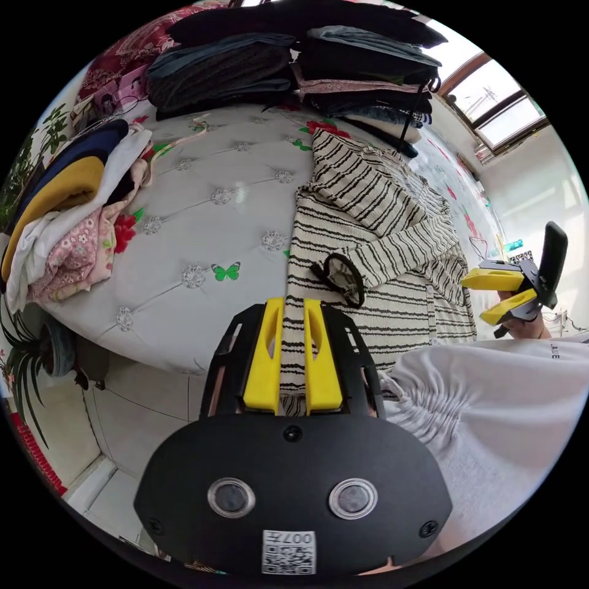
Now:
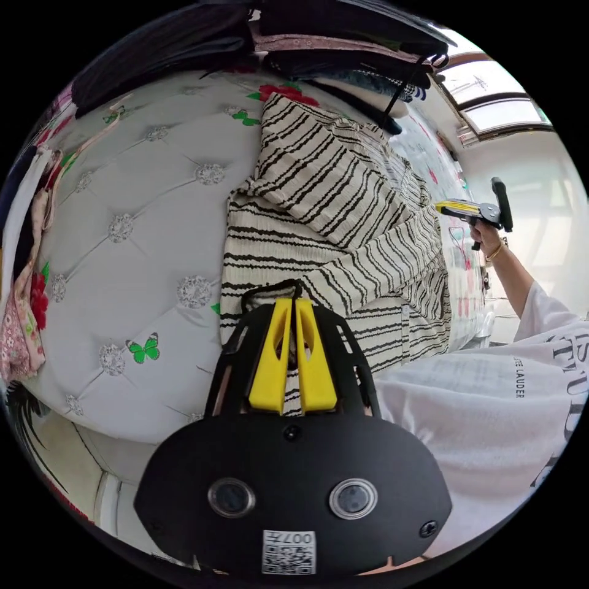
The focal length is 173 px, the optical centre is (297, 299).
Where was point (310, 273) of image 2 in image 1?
[350, 243]
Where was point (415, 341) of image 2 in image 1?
[441, 321]
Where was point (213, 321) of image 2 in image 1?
[283, 261]
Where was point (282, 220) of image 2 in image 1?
[331, 208]
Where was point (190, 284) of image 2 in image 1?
[270, 236]
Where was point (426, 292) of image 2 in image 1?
[449, 280]
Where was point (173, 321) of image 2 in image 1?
[254, 256]
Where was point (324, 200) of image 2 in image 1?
[358, 198]
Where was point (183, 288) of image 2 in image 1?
[264, 237]
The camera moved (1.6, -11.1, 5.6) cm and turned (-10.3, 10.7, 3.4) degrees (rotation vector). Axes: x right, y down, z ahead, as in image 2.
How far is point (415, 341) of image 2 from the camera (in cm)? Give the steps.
Match in image 1: (441, 321)
Lens distortion: too large to triangulate
Depth by eye ≈ 28.4 cm
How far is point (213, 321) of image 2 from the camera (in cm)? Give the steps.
Match in image 1: (283, 261)
Lens distortion: small
With the camera's turn undone = (283, 261) rotated by (10.3, -10.7, -3.4) degrees = (244, 227)
Parallax in y = 227 - 321 = -94 px
Pixels from centre = 227 - 299 = -72 px
Depth = (focal length × move down - pixels from centre × move ahead) / parallax = (173 × (-11.1) - (-72) × 5.6) / (-94) = (-1920.3 - (-403.2)) / (-94) = -1517.1 / (-94) = 16.1 cm
